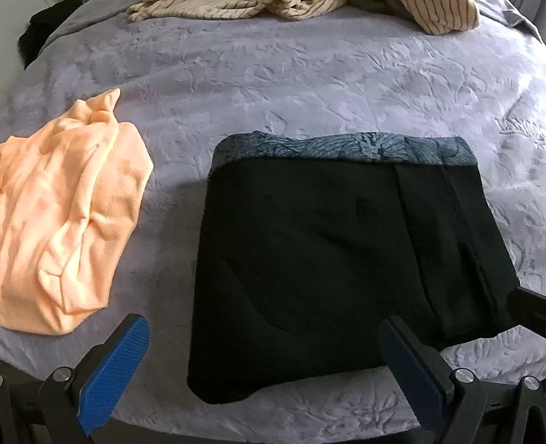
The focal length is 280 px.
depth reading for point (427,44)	14.1 inches
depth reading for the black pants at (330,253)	7.7 inches
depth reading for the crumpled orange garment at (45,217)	10.4 inches
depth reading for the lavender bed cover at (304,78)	13.1 inches
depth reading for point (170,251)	9.8 inches
